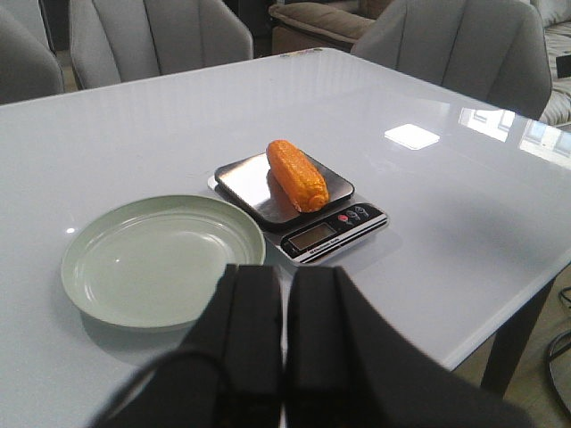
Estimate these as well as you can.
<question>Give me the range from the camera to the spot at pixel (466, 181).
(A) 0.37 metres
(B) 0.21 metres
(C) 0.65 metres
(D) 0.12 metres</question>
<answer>C</answer>
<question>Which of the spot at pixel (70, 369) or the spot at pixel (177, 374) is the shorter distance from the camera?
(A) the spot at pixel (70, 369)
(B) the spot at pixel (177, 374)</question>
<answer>B</answer>
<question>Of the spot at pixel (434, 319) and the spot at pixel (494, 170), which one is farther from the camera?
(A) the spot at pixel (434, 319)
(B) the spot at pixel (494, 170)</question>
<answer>B</answer>
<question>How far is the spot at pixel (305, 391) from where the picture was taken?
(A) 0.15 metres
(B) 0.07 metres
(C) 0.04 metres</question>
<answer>B</answer>
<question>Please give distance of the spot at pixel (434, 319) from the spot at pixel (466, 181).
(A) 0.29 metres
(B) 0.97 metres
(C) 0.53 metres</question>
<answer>A</answer>
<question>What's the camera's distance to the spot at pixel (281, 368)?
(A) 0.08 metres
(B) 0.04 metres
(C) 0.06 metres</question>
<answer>A</answer>
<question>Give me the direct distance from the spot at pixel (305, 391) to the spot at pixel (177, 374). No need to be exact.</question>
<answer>0.02 metres</answer>
